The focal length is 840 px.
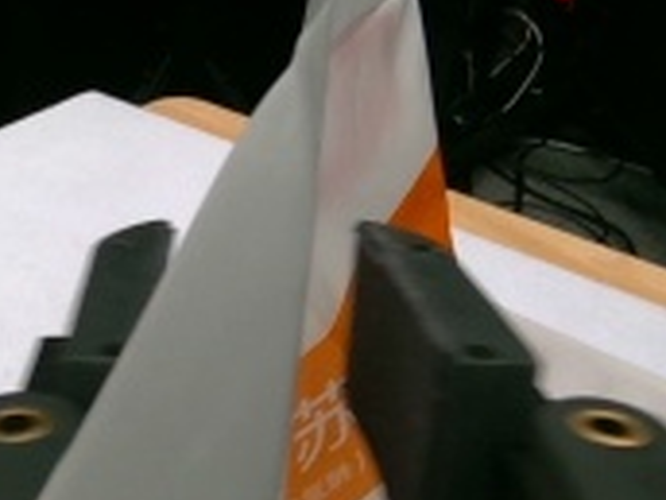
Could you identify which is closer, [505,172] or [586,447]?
[586,447]

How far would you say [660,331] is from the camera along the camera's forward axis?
365mm

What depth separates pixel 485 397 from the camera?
7.7cm

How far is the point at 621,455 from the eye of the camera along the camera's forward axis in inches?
2.79

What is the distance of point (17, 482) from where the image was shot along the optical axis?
0.06m

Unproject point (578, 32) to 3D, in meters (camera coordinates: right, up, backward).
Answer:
(0.506, 0.457, -1.890)

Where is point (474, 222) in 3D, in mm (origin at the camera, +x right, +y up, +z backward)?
(69, 13, -441)

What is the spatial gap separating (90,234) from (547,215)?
1467 mm

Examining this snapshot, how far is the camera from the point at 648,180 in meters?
1.92

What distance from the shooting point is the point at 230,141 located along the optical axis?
49.9 centimetres

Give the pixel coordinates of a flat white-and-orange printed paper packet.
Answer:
[300, 439]

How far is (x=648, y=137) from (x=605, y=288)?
4.566ft

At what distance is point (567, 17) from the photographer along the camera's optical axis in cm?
187.9

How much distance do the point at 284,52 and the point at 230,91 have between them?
11.7 centimetres

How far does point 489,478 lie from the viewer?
80mm

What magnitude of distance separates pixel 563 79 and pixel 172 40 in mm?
901
